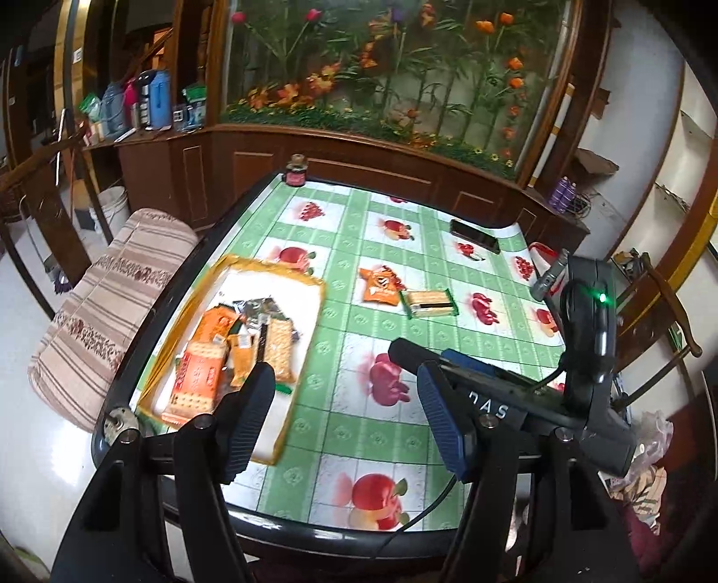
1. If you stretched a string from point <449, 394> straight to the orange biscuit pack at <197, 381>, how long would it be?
roughly 29.4cm
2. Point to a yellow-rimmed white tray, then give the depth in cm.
<309, 332>, 41.1cm
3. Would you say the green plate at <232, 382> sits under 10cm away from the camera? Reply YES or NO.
I can't spot any green plate.
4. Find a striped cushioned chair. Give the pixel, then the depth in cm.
<107, 305>, 55.4cm
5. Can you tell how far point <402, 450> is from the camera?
About 31.2cm from the camera.
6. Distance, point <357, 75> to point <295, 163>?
It's about 80.6cm.
